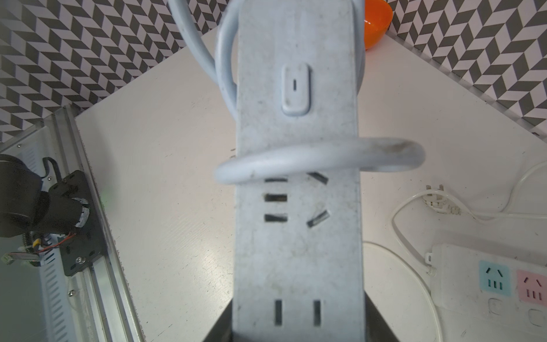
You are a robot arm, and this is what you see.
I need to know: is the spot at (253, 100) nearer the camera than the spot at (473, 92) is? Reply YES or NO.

YES

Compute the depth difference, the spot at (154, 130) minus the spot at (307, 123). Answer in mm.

390 millimeters

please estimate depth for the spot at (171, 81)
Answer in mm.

516 millimeters

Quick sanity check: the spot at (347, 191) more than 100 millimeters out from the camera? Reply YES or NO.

NO

